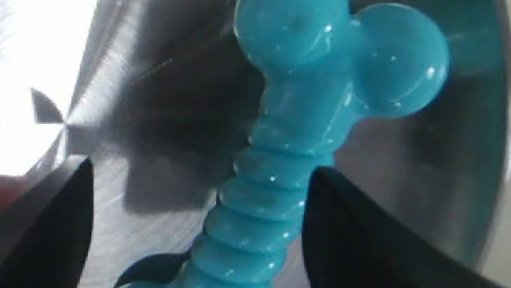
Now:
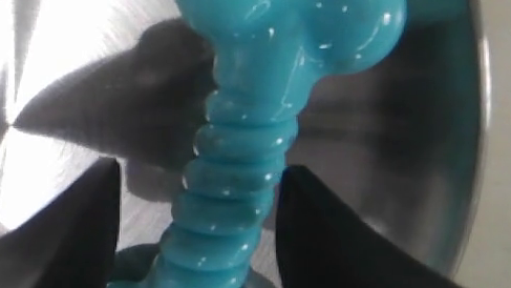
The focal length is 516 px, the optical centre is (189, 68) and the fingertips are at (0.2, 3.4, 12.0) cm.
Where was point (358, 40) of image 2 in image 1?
[401, 88]
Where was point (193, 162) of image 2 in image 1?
[232, 180]
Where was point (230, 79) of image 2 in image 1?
[277, 109]
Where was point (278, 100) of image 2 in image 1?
[320, 134]
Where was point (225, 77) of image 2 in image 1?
[272, 107]
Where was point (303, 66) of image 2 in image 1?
[348, 106]
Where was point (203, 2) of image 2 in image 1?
[263, 37]
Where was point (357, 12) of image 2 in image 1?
[404, 63]
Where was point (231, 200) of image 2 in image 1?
[264, 220]
